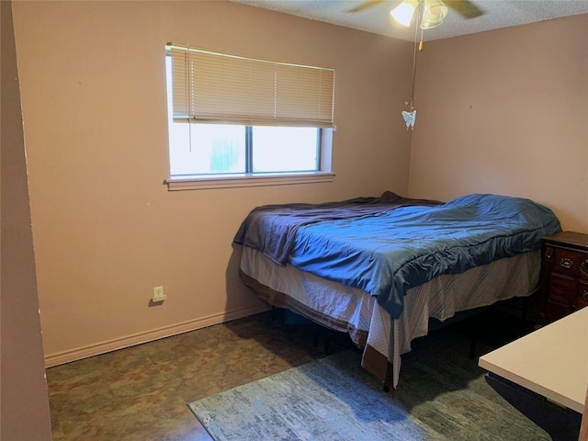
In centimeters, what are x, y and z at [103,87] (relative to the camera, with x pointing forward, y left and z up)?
(261, 111, 78)

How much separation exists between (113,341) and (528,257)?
9.31 feet

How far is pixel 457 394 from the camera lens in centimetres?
245

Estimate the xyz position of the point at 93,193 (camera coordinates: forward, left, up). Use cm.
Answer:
(267, 120, 16)

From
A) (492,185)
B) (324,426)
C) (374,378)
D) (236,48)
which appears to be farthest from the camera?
(492,185)

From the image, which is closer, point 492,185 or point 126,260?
point 126,260

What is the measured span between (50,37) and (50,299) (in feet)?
4.86

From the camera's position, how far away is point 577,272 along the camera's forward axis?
9.50 ft

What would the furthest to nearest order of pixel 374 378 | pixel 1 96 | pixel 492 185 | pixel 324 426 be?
pixel 492 185, pixel 374 378, pixel 324 426, pixel 1 96

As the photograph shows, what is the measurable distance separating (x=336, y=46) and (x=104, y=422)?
9.93 feet

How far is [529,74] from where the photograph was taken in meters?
3.39

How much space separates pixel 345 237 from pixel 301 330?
99 centimetres

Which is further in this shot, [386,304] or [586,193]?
[586,193]

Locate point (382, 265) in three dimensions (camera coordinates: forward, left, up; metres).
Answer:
(2.21, -0.44, -0.22)

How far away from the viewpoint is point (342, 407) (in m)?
2.32

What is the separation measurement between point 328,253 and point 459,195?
1.94m

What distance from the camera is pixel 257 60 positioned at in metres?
3.17

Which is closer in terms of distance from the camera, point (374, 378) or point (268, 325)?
point (374, 378)

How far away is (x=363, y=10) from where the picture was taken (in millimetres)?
3086

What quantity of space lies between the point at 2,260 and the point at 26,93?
214 centimetres

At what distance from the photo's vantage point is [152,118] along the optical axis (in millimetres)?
2807

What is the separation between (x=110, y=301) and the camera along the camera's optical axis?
285 centimetres

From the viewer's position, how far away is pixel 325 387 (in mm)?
2502
